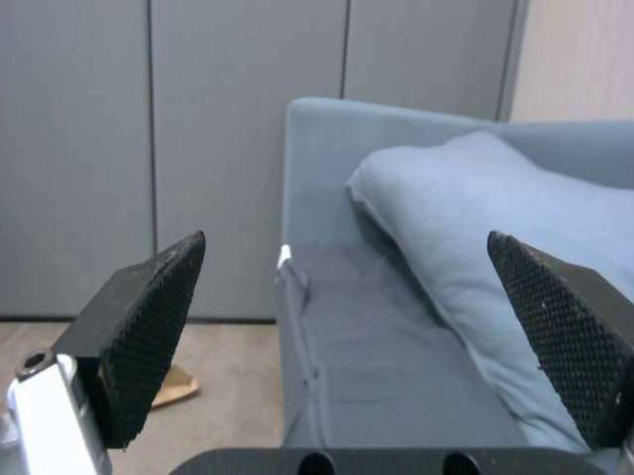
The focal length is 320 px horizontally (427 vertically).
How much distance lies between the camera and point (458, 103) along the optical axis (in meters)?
1.125

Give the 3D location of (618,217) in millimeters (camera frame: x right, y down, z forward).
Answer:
(439, -23, 464)

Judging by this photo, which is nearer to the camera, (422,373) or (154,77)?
(422,373)

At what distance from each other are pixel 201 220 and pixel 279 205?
0.884ft

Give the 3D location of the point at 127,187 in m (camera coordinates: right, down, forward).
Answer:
(-0.620, -0.123, 1.033)

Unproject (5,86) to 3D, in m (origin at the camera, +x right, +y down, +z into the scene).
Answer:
(-0.903, -0.329, 0.914)

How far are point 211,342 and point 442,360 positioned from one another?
85.4 centimetres

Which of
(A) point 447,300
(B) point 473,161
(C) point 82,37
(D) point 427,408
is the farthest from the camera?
(C) point 82,37

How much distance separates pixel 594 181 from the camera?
72.6cm

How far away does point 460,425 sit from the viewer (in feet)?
1.013

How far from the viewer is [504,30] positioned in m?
1.089

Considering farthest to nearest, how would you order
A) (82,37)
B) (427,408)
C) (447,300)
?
(82,37)
(447,300)
(427,408)

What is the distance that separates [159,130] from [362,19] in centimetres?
69.6

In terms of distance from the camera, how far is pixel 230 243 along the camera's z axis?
1.135 m

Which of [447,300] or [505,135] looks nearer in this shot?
[447,300]

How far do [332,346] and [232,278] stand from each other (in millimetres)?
836

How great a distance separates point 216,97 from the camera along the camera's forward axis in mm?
1004

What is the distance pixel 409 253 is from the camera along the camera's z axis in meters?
0.602

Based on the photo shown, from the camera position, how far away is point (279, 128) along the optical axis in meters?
1.057

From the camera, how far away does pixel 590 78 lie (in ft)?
2.881

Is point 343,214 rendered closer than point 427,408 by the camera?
No

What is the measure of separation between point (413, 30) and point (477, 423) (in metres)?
0.988

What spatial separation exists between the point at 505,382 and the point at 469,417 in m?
0.090
